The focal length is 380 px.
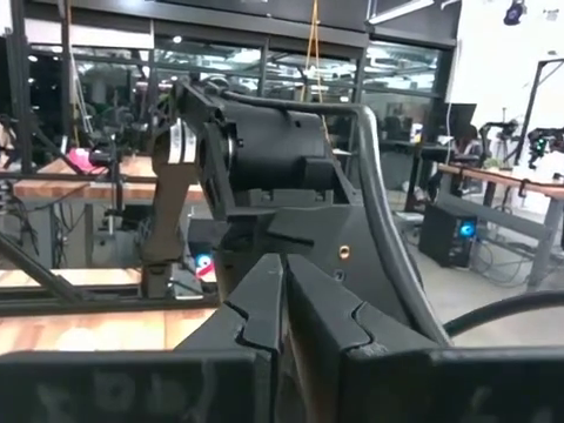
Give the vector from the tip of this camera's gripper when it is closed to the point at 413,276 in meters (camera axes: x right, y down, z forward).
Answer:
(0.045, 0.006, 0.034)

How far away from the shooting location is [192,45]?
3907 mm

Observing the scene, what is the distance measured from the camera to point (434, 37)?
4540 mm

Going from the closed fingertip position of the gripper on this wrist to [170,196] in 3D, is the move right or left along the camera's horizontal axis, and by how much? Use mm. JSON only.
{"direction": "left", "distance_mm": 158}

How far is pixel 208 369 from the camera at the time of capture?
0.113 ft

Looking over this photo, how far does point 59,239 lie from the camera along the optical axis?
162.2 cm

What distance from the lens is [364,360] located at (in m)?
0.056

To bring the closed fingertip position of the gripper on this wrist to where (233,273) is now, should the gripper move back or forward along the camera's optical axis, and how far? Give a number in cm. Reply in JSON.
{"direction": "forward", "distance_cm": 9.9}

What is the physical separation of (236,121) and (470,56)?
5.102 metres

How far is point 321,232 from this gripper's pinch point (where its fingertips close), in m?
0.055

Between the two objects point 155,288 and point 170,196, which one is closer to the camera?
point 170,196

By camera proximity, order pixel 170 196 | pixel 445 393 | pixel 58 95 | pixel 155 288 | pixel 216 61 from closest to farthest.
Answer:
pixel 445 393
pixel 170 196
pixel 155 288
pixel 58 95
pixel 216 61

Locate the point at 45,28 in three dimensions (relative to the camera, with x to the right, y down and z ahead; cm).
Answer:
(-218.7, -168.9, 334.0)

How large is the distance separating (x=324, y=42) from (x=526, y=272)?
9.962 feet

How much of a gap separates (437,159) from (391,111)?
1.105 meters

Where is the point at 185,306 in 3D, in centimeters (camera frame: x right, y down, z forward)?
(-17.7, 17.2, 68.5)

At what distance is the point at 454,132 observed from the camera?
4.046 m

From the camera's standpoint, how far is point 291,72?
4.269 meters

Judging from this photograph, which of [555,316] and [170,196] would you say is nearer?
[170,196]

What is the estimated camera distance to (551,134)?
3.394 meters

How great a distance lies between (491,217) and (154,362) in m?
3.698

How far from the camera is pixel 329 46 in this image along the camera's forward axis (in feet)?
14.290

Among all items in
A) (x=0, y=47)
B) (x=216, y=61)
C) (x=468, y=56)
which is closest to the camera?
(x=0, y=47)

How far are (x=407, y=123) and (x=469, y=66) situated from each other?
90.7 cm

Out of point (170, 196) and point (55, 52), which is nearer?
point (170, 196)

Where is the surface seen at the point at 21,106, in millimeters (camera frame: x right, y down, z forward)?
(-1278, -517, 1774)

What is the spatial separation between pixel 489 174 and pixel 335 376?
11.986 feet
